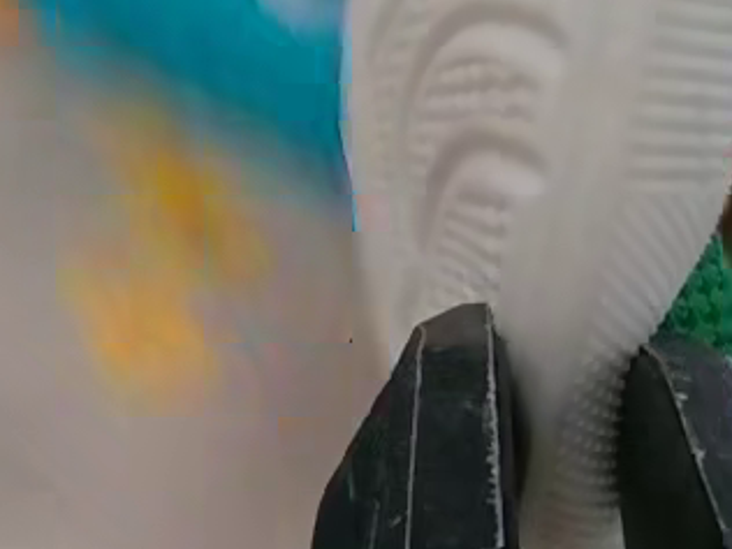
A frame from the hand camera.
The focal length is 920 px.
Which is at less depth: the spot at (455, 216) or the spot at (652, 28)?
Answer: spot at (652, 28)
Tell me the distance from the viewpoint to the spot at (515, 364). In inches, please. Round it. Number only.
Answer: 3
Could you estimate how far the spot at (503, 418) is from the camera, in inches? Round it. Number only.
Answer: 3
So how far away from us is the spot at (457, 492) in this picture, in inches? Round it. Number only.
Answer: 3
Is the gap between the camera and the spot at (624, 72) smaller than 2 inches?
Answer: No
